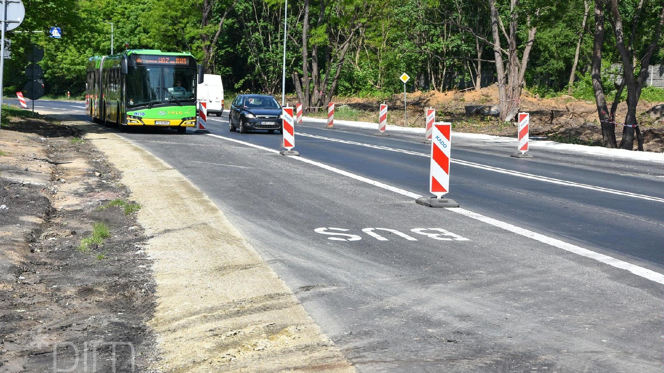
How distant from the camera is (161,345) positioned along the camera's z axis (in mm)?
4965

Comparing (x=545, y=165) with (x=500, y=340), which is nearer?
(x=500, y=340)

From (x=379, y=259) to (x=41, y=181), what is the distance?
25.6ft

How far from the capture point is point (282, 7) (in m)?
70.2

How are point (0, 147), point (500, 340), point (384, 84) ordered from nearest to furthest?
point (500, 340)
point (0, 147)
point (384, 84)

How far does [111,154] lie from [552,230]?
41.4 feet

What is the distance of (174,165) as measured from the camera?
55.0ft

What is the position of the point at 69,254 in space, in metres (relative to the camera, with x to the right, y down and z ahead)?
(-2.72, 0.71, 7.82)

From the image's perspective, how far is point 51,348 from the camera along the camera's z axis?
16.2 ft

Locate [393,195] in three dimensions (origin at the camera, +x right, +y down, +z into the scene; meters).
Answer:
(1.02, 0.15, 12.55)

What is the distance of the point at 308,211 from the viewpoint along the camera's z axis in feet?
35.0

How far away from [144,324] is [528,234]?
17.2 feet

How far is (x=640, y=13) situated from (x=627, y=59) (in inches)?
100

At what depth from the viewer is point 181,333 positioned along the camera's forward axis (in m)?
5.19

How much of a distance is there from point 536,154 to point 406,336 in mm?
19415

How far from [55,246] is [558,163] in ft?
49.6

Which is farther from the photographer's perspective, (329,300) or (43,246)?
(43,246)

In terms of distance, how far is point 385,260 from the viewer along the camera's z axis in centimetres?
757

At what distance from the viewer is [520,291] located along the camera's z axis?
20.9 feet

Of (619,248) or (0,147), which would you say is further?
(0,147)

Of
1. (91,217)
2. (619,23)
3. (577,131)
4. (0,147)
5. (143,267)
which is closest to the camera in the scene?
(143,267)

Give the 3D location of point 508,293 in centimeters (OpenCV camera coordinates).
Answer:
(148, 89, 632)

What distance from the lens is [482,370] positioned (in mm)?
4496
